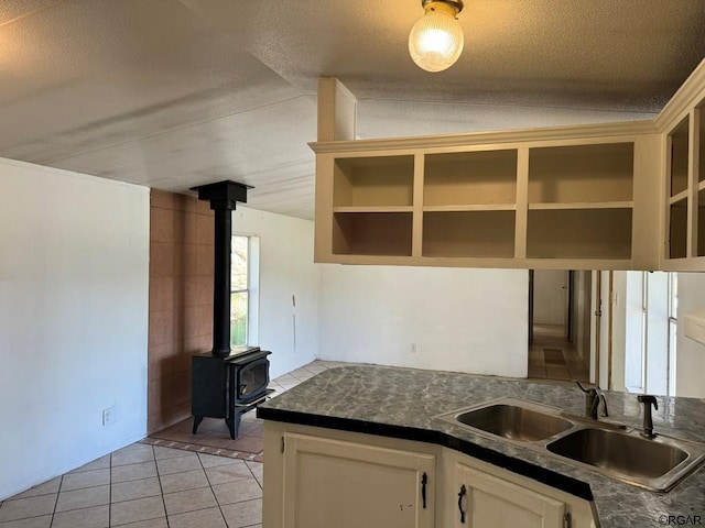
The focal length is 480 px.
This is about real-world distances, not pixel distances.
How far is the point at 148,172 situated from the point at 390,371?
2.30 m

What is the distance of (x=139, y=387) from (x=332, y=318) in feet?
11.3

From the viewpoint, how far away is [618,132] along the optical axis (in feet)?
5.90

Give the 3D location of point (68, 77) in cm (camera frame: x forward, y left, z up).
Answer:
(203, 119, 79)

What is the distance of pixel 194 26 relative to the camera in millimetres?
1735

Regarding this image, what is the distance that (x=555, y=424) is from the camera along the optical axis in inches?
74.7

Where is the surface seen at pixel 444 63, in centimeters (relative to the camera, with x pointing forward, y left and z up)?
(139, -27, 58)

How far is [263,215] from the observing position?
18.4 ft

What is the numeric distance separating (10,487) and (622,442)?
3.29m

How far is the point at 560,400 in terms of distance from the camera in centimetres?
209

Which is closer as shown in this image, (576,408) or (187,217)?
(576,408)

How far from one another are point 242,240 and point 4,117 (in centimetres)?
317

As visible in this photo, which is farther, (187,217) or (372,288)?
(372,288)

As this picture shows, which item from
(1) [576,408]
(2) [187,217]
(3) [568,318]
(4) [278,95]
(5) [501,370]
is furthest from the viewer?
(3) [568,318]

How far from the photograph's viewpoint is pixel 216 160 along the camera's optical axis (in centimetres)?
349

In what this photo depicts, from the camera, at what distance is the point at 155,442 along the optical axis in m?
3.84

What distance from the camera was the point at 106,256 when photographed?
3.54 m

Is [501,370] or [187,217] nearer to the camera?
[187,217]

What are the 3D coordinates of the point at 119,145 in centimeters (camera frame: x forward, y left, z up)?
(293, 142, 72)

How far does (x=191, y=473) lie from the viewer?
3.29 metres

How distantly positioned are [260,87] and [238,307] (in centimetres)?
341

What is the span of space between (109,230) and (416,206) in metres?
2.57

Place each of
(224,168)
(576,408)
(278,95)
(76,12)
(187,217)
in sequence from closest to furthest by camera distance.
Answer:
(76,12) → (576,408) → (278,95) → (224,168) → (187,217)
